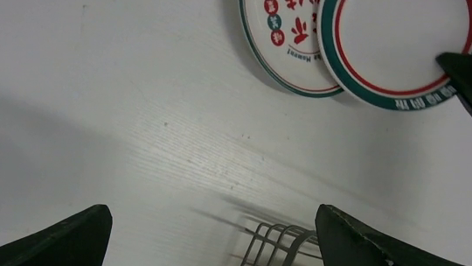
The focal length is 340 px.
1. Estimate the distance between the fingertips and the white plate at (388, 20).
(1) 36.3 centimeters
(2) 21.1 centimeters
(1)
